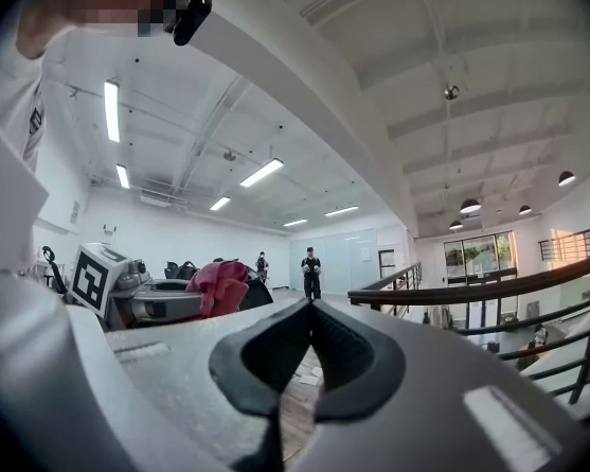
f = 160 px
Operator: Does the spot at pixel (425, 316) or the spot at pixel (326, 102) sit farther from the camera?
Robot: spot at pixel (425, 316)
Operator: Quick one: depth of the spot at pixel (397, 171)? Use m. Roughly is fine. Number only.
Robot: 3.0
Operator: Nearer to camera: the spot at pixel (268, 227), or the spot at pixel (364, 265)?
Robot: spot at pixel (364, 265)
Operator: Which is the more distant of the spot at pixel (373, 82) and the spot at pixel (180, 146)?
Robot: spot at pixel (180, 146)
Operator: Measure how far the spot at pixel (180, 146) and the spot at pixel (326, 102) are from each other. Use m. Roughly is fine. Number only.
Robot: 3.5
